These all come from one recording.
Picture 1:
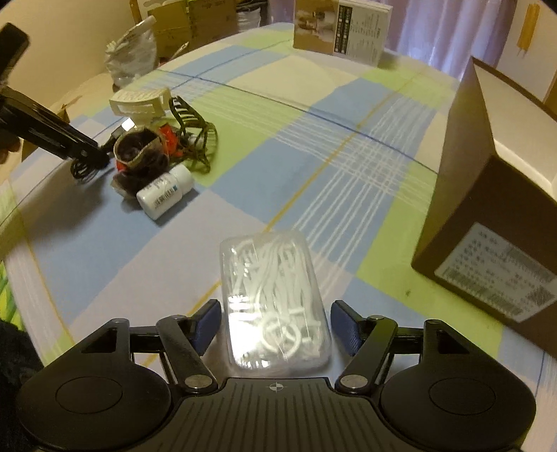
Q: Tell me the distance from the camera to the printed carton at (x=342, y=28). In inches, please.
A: 15.6
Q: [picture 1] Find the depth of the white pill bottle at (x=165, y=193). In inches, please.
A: 7.8
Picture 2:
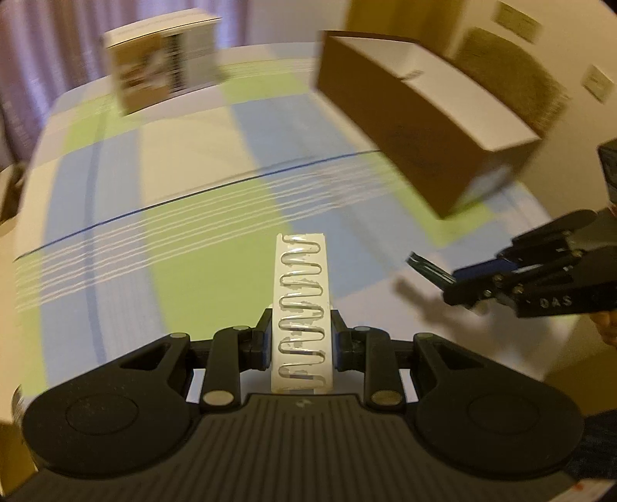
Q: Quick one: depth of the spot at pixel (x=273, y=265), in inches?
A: 10.8
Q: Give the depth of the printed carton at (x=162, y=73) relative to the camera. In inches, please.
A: 14.3
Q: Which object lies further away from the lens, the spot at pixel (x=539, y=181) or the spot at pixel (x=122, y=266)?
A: spot at pixel (x=539, y=181)
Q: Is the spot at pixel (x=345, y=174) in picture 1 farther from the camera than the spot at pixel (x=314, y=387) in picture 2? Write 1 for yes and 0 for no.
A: 1
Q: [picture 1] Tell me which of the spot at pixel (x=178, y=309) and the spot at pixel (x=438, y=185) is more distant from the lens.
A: spot at pixel (x=438, y=185)
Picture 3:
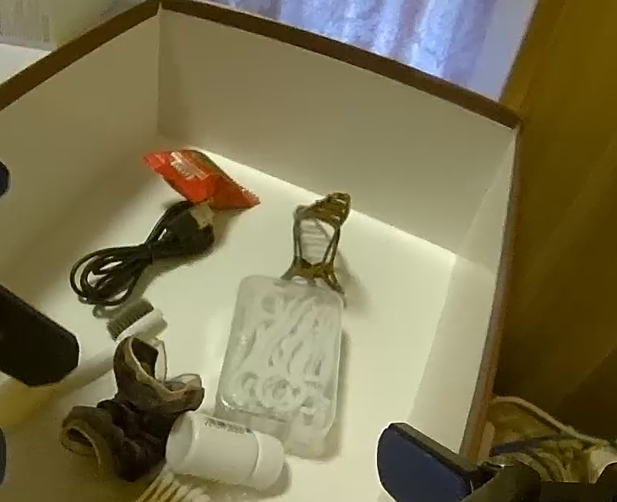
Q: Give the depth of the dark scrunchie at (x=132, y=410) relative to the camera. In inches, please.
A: 9.2
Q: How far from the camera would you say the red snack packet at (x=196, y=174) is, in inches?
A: 13.4
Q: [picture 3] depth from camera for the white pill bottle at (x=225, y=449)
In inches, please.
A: 9.1
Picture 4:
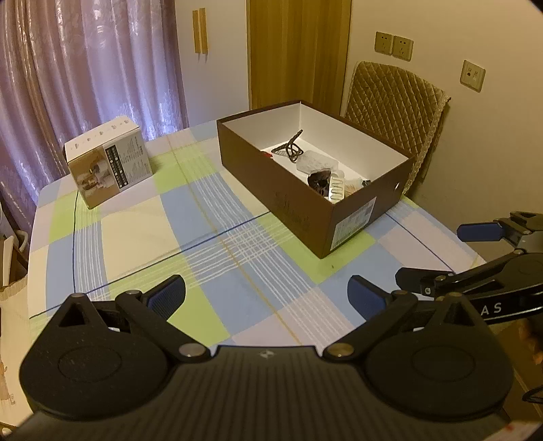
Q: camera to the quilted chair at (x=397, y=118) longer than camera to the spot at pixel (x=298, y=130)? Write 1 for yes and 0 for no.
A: 1
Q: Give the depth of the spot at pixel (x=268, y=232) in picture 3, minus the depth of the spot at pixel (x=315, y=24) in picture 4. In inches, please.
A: -14.8
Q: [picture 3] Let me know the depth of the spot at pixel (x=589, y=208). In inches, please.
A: 23.9
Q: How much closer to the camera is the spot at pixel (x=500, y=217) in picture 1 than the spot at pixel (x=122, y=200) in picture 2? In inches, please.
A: 7.1
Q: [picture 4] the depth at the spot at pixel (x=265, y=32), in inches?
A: 26.7
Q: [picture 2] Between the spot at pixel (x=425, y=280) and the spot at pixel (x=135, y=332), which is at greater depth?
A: spot at pixel (x=425, y=280)
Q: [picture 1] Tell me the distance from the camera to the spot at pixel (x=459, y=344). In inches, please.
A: 2.5
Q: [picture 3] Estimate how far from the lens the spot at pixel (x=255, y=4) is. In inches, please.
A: 58.2
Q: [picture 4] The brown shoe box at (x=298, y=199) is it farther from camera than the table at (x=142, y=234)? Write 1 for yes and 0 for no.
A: 0
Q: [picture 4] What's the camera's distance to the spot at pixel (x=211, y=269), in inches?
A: 15.2
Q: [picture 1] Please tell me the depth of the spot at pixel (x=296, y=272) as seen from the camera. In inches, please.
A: 5.4
